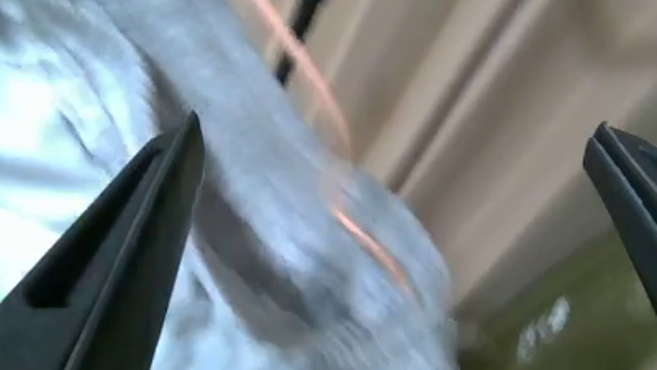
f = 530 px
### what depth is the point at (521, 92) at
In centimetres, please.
Approx. 66.5 cm

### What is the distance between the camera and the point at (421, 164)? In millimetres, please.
Approx. 868 mm

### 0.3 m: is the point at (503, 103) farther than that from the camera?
Yes

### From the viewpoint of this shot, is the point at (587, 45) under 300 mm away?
No

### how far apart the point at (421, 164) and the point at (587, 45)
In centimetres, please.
Approx. 33.6 cm

